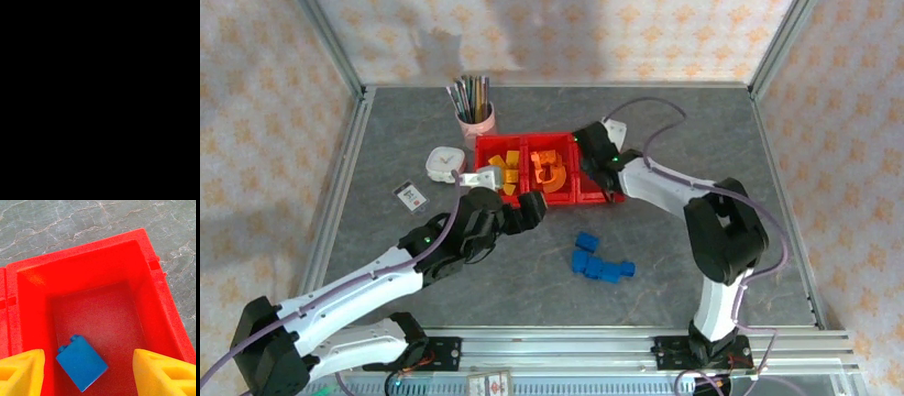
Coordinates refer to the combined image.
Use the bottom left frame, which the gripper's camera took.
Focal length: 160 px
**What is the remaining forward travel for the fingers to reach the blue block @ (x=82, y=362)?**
Roughly 3.6 cm.

